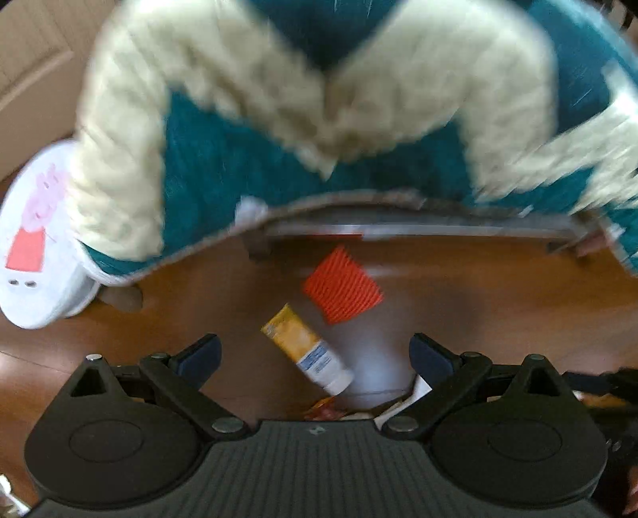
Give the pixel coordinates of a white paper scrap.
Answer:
[421, 389]

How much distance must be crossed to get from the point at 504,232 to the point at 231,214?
0.380 m

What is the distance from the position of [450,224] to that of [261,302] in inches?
11.55

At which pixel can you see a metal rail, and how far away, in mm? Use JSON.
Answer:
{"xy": [399, 229], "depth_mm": 370}

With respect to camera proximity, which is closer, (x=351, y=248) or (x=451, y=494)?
(x=451, y=494)

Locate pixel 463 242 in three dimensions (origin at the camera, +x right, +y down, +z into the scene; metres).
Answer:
(0.258, -0.039, 0.477)

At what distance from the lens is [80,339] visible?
0.413m

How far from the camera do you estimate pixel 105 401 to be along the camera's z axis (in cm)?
5.6

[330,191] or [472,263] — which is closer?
[330,191]

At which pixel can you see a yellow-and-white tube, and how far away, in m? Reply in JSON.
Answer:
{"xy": [295, 335], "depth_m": 0.385}

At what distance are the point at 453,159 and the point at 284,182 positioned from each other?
0.119 meters

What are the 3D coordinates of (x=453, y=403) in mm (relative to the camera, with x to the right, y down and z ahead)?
(36, 36, 65)

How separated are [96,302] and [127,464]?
20.79 inches

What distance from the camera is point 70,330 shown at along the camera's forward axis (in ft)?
1.362

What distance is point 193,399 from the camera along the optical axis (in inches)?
2.73

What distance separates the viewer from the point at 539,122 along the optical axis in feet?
0.403

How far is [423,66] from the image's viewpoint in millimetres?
104

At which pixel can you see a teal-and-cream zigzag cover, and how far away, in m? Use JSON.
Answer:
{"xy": [319, 120], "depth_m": 0.150}

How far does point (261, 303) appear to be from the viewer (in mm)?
443

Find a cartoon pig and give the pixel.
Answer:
[36,239]

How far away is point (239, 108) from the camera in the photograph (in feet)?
0.441

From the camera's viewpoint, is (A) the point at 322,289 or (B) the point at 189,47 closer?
(B) the point at 189,47

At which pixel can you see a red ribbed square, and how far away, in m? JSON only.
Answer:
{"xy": [343, 291], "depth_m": 0.439}
